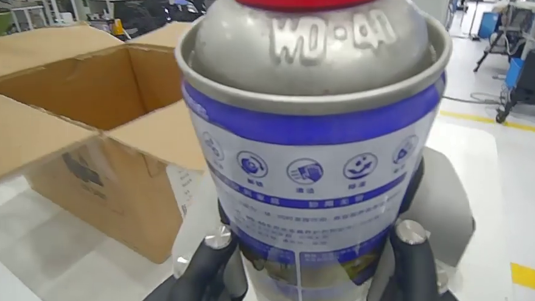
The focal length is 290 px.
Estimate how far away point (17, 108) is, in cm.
25.9
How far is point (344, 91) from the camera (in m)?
0.053
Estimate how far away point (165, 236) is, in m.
0.312
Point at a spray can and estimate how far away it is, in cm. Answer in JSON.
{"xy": [313, 170], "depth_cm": 6.0}
